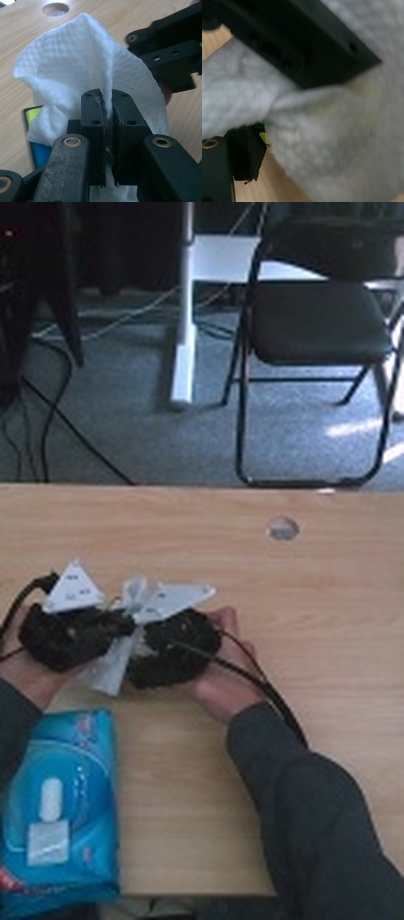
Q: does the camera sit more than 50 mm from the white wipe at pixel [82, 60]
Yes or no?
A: yes
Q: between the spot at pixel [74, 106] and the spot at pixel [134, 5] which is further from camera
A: the spot at pixel [134, 5]
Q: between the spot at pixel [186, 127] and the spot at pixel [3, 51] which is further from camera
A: the spot at pixel [3, 51]
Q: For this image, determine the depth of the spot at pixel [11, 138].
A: 227 mm
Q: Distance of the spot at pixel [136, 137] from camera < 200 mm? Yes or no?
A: yes
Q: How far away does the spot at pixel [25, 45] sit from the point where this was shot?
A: 326 mm
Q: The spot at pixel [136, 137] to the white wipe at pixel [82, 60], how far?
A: 41 mm
